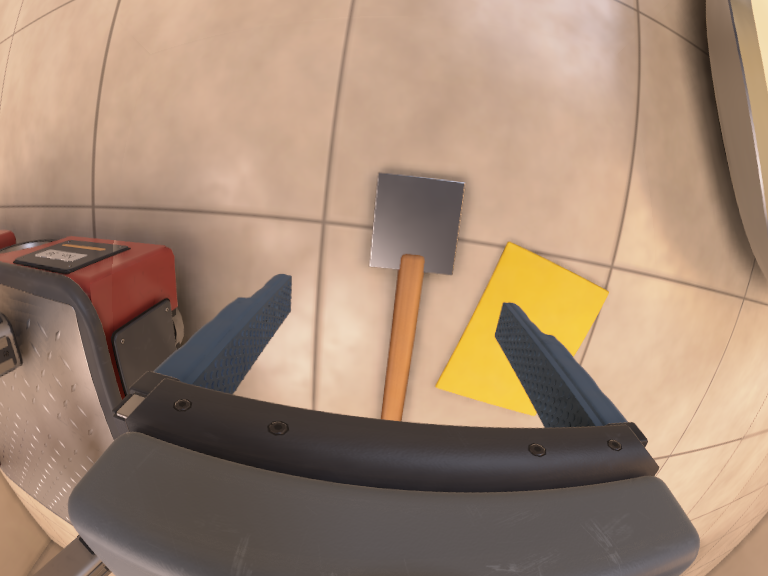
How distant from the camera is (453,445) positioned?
2.73 inches

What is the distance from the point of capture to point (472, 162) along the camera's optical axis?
1.105ft

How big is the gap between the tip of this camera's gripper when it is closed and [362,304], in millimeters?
185

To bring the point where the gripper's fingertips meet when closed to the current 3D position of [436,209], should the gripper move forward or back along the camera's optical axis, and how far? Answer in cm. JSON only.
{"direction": "forward", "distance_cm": 13.6}

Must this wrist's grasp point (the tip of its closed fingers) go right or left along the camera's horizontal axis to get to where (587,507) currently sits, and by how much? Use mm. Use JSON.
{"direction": "right", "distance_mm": 33}

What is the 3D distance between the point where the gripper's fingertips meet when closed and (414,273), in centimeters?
15.9

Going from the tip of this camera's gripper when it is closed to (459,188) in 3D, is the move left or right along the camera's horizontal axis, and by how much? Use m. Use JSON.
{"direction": "right", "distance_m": 0.069}

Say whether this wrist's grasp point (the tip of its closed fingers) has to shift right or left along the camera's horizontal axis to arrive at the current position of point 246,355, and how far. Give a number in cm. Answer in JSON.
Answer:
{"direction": "left", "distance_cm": 6.7}

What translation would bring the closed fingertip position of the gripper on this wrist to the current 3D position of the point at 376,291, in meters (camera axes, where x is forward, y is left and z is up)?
(0.177, 0.016, 0.008)

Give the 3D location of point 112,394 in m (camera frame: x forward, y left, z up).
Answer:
(0.226, 0.236, -0.092)

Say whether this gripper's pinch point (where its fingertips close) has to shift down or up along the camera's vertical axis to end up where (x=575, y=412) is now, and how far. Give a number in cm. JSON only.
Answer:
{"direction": "down", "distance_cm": 3.4}

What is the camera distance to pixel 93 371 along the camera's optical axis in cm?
21.4

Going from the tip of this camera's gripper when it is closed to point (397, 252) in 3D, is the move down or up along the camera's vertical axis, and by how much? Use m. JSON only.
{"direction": "up", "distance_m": 0.049}

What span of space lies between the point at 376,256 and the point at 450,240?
7.9cm

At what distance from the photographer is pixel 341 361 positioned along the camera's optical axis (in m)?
0.415

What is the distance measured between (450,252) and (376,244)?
0.078m

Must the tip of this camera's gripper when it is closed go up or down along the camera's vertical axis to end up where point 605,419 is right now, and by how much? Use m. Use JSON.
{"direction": "down", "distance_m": 0.033}

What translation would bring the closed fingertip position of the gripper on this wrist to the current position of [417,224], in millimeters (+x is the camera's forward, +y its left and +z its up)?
(141, -27, 77)

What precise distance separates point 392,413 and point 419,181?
282 mm

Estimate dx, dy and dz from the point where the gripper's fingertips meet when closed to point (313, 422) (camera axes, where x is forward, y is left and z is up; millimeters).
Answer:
(-136, 23, -18)
